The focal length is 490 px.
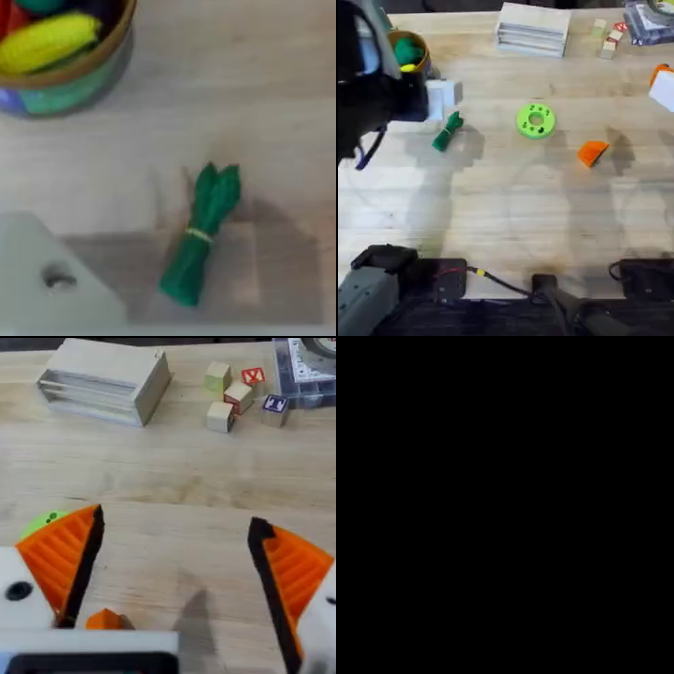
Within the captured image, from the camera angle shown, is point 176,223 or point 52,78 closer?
point 52,78

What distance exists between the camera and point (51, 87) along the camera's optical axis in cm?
29.8

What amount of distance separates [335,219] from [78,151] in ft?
0.653

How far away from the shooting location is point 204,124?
0.387 metres

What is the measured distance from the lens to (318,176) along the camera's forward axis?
15.27 inches

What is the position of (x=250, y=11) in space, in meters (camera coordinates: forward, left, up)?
(0.409, -0.067, 0.128)

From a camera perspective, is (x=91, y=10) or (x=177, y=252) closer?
(x=91, y=10)

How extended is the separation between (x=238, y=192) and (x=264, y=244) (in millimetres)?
46

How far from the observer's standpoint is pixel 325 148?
39.3cm

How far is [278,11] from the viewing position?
411 mm

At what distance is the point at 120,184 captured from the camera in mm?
371

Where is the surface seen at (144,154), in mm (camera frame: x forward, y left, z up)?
(378, 18, 10)

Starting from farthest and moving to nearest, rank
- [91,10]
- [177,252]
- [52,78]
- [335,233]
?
1. [335,233]
2. [177,252]
3. [91,10]
4. [52,78]

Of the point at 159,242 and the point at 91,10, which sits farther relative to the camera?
the point at 159,242

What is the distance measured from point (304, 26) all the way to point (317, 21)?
13mm

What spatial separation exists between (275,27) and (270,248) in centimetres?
17.7

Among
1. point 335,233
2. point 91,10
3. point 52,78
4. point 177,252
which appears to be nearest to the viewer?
point 52,78

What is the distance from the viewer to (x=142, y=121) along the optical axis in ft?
1.254

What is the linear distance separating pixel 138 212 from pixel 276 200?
0.105m

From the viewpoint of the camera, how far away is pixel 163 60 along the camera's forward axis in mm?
394

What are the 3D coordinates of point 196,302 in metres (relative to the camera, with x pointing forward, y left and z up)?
(0.348, -0.019, -0.093)

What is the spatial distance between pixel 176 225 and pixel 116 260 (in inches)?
2.01

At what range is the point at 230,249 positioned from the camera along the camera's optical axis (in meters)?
0.370
